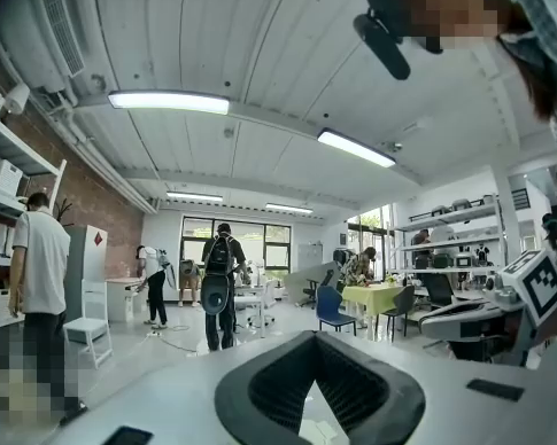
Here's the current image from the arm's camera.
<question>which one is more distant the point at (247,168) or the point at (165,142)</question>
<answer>It would be the point at (247,168).</answer>
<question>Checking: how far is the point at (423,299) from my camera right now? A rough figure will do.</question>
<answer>Its depth is about 2.5 m.</answer>
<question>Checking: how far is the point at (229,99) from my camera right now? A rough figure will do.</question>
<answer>Somewhere near 1.5 m.</answer>
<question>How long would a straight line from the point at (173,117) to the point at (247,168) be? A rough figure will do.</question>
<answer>Around 1.5 m.</answer>
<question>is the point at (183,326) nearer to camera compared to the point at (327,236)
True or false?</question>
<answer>true</answer>
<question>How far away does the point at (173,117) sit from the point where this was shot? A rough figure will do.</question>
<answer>That's 2.0 m.</answer>
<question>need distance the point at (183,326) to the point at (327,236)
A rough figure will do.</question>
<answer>The distance is about 5.0 m.</answer>
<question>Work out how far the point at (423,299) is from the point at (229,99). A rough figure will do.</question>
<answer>approx 4.4 m</answer>
